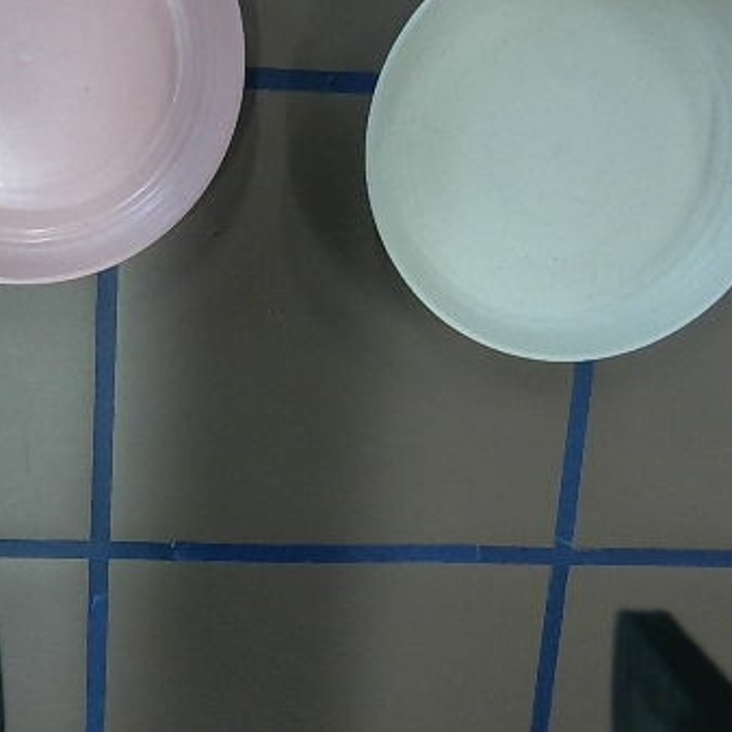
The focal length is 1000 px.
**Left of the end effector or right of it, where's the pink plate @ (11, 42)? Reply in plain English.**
left

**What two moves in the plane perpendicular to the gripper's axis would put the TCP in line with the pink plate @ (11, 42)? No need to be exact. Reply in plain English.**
Go 11 cm left and 13 cm up.

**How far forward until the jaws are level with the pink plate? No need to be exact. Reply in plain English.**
About 32 cm.

